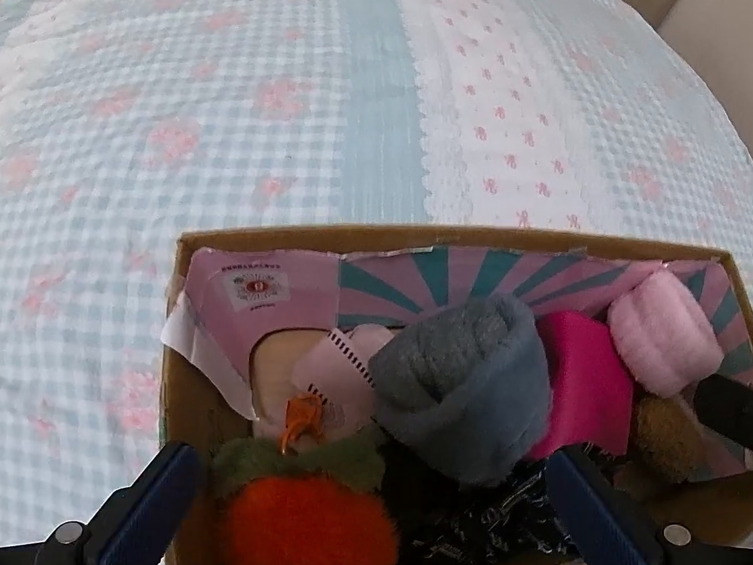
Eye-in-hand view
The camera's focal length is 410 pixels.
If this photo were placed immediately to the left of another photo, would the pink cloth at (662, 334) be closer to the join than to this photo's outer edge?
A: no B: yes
B: yes
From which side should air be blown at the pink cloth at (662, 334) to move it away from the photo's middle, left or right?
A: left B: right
A: left
